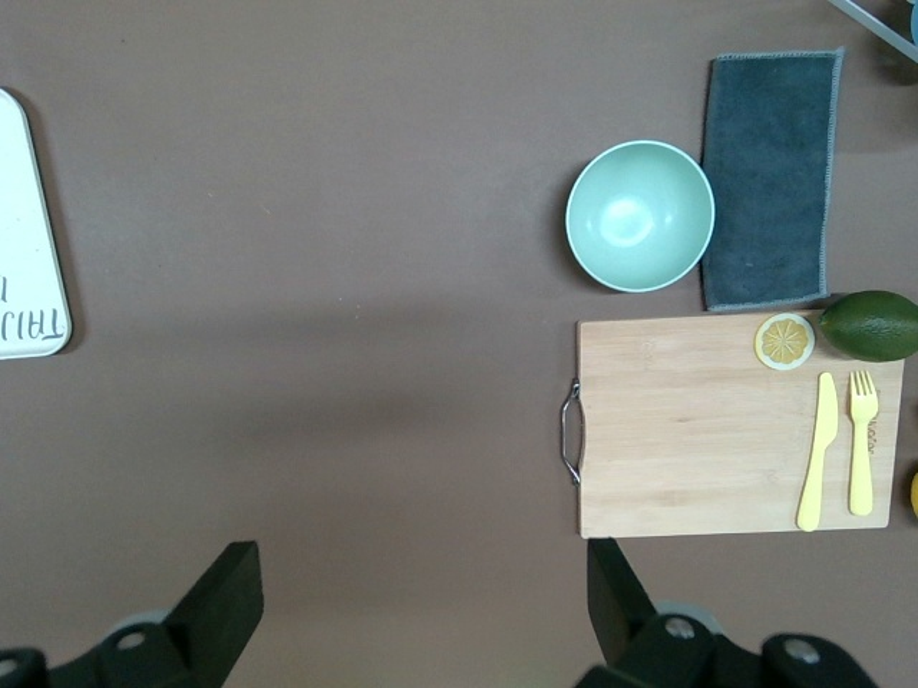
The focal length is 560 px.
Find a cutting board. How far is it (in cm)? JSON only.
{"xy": [699, 433], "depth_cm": 57.4}
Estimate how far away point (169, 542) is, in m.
0.617
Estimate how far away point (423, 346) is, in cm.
57.3
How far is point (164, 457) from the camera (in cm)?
59.9
